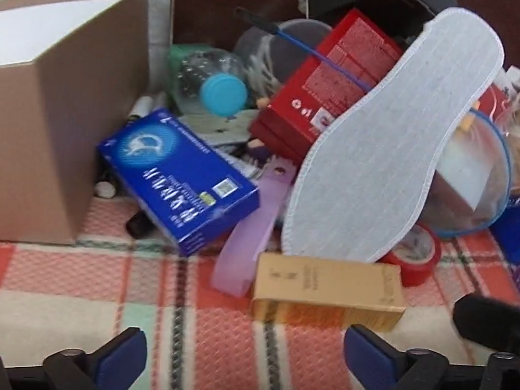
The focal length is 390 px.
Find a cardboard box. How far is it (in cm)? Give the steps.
Location: (304, 290)
Endpoints: (326, 324), (333, 260)
Apparent span = √((333 − 326)² + (324 − 260)²) = 64 px
Physical span ≈ 3.5 cm
Depth = focal length × physical span ÷ apparent span = 390 × 3.5 ÷ 64 = 21.3 cm
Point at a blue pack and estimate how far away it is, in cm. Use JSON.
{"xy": [186, 187], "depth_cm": 22.1}
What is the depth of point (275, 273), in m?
0.203
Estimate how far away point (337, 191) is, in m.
0.225
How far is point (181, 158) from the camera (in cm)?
23.5
